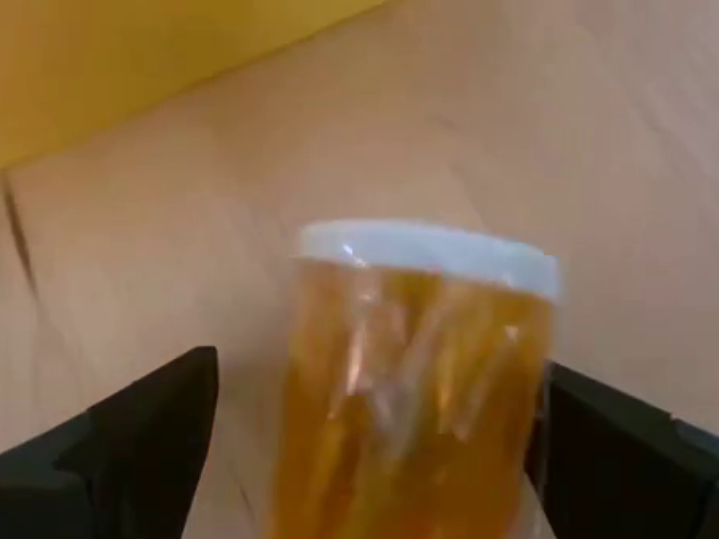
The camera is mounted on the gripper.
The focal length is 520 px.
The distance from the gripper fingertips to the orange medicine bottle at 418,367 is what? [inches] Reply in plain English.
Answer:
Roughly 1.0in.
